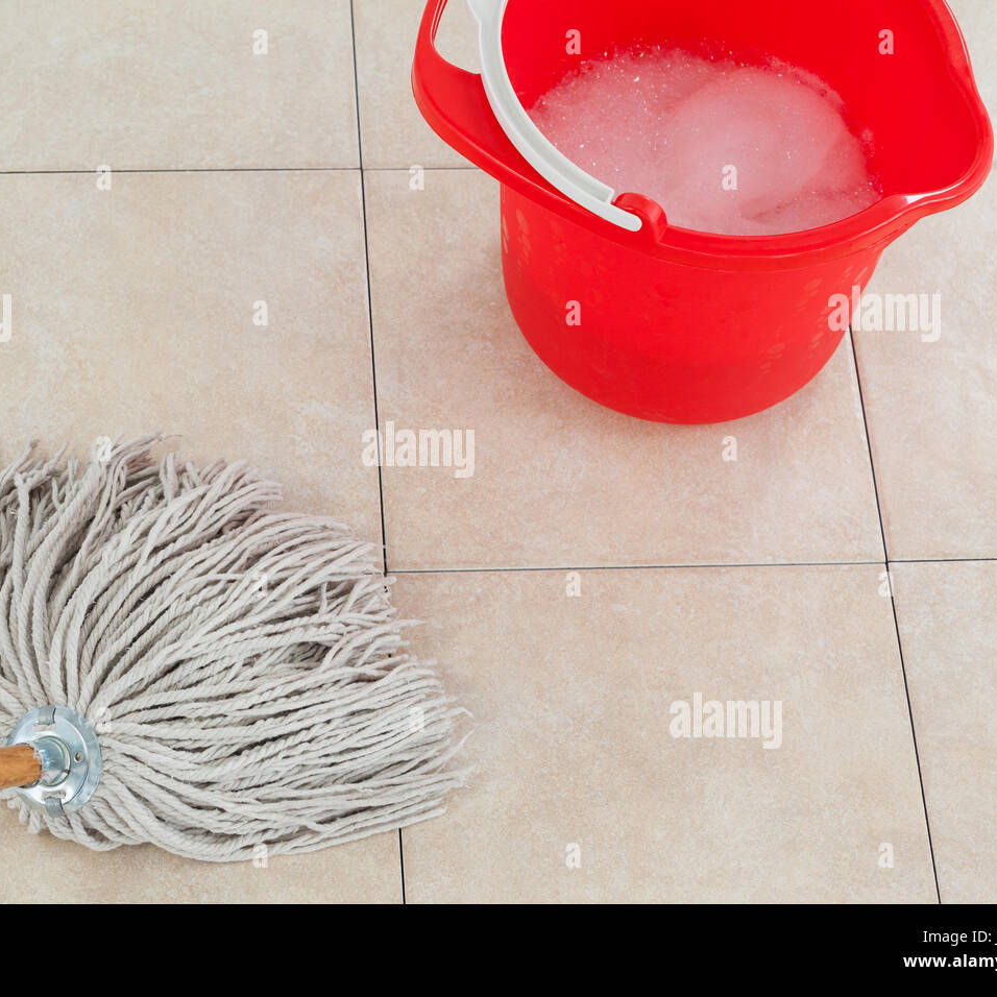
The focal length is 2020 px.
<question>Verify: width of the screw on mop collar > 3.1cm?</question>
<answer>Yes</answer>
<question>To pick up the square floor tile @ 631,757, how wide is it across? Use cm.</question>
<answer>Roughly 27.2cm</answer>
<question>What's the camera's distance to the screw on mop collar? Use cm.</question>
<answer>Roughly 114.4cm</answer>
